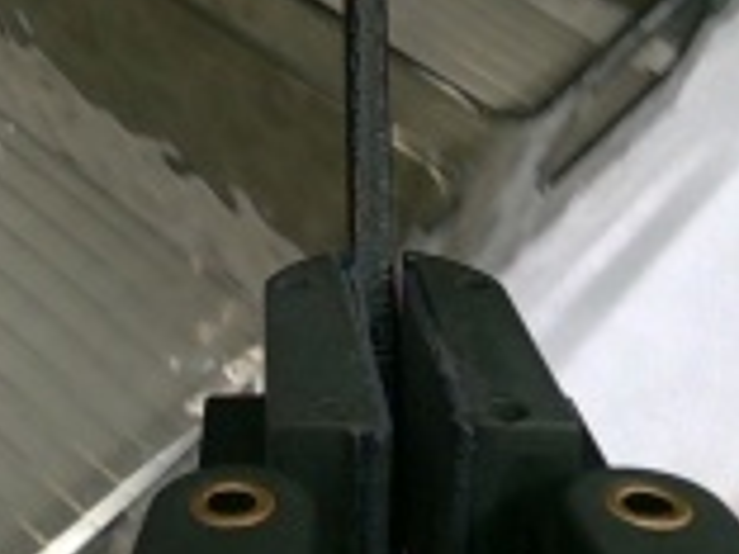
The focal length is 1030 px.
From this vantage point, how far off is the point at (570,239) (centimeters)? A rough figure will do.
30 centimeters or so.
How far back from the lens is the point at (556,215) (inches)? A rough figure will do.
Roughly 12 inches from the viewpoint.
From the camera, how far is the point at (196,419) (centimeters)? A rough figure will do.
I'd estimate 24 centimeters.
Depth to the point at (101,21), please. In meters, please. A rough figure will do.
About 0.23 meters.
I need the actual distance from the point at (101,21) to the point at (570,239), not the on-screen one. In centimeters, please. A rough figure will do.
roughly 14 centimeters
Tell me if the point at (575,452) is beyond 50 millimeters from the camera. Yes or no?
yes
